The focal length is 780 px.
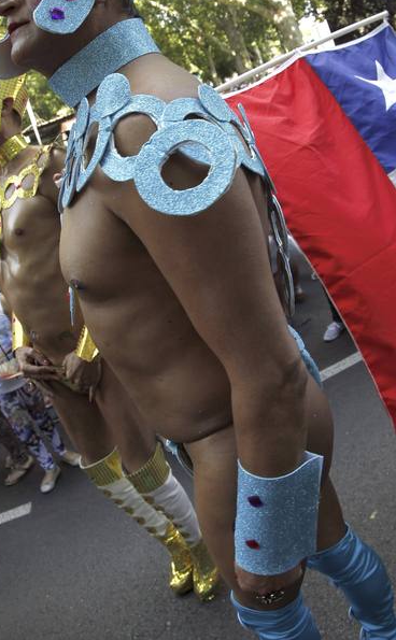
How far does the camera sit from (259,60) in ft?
128

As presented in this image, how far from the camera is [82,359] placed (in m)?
2.89

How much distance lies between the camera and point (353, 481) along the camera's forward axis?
3.52 metres

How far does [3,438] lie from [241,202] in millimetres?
4600

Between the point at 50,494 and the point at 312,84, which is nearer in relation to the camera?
the point at 312,84

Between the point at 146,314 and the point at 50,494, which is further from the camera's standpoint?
the point at 50,494

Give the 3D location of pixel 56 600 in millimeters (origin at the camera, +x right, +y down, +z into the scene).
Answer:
(-647, 1284, 3651)

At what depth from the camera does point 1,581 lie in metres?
4.11

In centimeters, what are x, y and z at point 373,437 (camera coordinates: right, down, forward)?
(87, 58, 388)

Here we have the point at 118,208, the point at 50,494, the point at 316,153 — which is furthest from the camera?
the point at 50,494

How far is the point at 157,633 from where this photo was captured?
3.07 meters

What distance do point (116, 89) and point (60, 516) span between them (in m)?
3.57

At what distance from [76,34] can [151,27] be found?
2803 centimetres

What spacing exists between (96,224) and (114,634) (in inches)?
87.0

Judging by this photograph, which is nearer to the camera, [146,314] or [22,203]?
[146,314]

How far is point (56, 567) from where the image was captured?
157 inches

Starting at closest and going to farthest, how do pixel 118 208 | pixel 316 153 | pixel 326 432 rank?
pixel 118 208 → pixel 326 432 → pixel 316 153

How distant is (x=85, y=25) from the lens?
1611 millimetres

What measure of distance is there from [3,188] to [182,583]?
5.78 feet

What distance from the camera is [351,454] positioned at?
3.78m

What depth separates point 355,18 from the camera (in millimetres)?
31266

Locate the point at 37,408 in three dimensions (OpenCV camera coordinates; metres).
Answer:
(-1.09, 0.59, 5.32)

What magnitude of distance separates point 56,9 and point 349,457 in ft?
9.01
